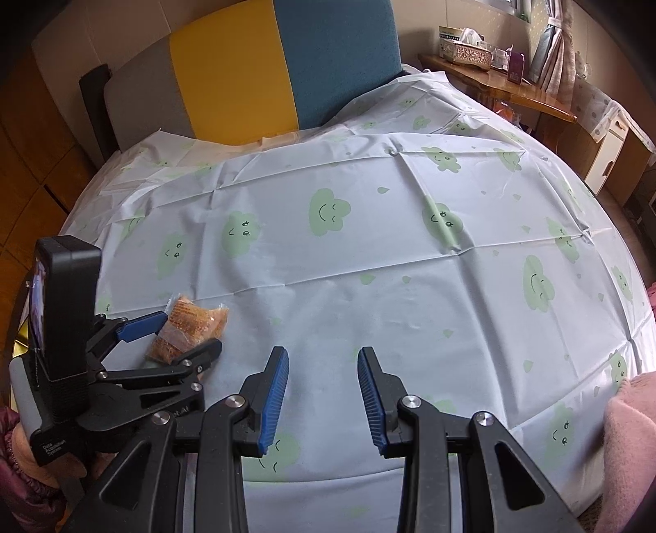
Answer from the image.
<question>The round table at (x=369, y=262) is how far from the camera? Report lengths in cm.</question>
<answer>22.3 cm.</answer>
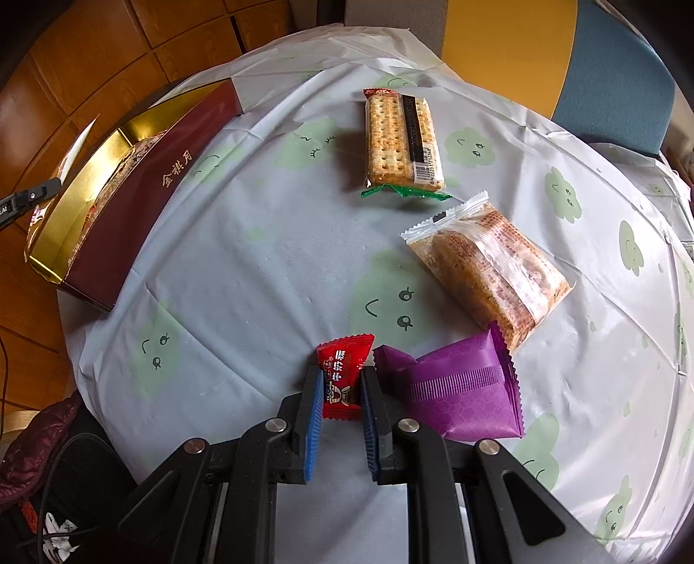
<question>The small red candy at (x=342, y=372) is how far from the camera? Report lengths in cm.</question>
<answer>11.5 cm.</answer>
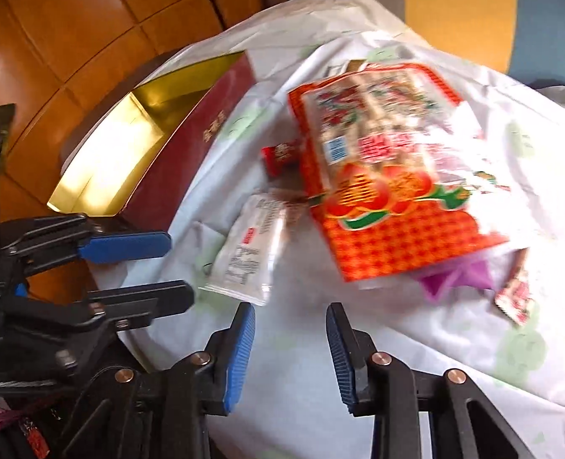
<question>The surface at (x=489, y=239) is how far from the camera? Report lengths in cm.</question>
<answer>10.5 cm.</answer>
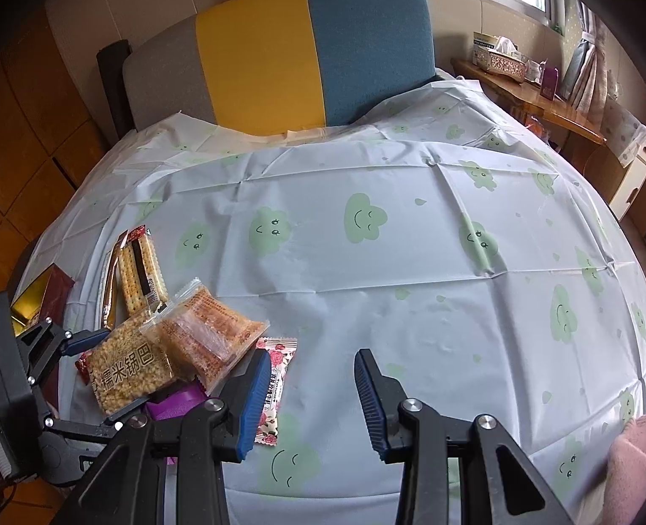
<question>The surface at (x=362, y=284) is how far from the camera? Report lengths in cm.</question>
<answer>21.8 cm.</answer>
